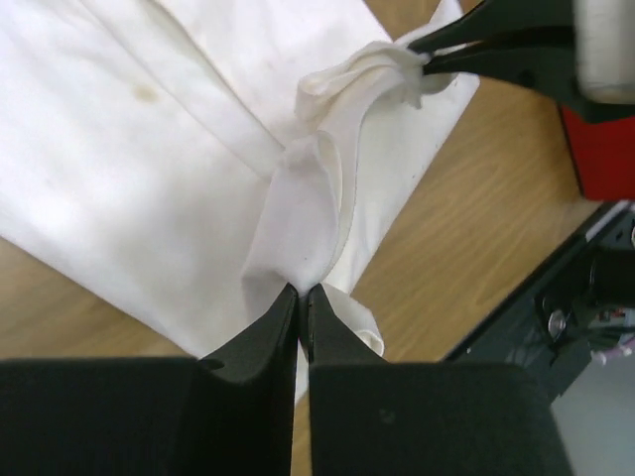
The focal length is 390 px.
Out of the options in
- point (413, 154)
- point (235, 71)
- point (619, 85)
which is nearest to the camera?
point (619, 85)

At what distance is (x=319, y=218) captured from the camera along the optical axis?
14.4 centimetres

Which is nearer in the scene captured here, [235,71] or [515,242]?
[235,71]

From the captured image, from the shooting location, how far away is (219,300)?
0.234 m

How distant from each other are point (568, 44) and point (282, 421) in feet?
0.454

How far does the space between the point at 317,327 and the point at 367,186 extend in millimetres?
152

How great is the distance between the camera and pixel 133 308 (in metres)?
0.212

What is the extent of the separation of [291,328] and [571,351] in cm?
42.1

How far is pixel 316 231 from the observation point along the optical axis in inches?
5.66

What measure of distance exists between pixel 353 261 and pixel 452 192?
0.457 feet

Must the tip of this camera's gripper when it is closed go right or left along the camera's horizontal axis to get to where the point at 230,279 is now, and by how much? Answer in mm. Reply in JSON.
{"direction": "left", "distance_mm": 48}

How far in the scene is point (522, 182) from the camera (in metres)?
0.366

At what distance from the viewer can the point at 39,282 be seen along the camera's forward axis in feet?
0.628

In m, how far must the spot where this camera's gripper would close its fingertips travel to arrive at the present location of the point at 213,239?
0.102

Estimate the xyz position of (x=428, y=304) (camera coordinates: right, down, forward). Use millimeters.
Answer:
(87, 50, 314)

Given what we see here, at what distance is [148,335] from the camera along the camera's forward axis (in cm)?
21.6

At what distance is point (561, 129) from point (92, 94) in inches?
16.33

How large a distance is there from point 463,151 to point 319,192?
0.228 meters

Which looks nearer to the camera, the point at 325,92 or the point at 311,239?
the point at 311,239

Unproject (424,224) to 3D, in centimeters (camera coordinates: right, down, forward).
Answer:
(8.3, -1.4, 30.9)

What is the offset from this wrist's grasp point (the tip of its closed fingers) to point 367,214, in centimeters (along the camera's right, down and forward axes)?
(3.5, -3.6, 8.7)

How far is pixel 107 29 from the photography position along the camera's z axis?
20.1cm

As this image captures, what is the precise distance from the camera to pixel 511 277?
1.190 ft

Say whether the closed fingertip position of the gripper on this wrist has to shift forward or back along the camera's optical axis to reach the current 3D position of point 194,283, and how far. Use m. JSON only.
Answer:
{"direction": "forward", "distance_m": 0.078}

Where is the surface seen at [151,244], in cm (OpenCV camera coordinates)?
(-9.4, 0.1, 21.5)

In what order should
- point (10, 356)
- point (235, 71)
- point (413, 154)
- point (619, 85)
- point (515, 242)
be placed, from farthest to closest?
point (515, 242) → point (413, 154) → point (235, 71) → point (10, 356) → point (619, 85)
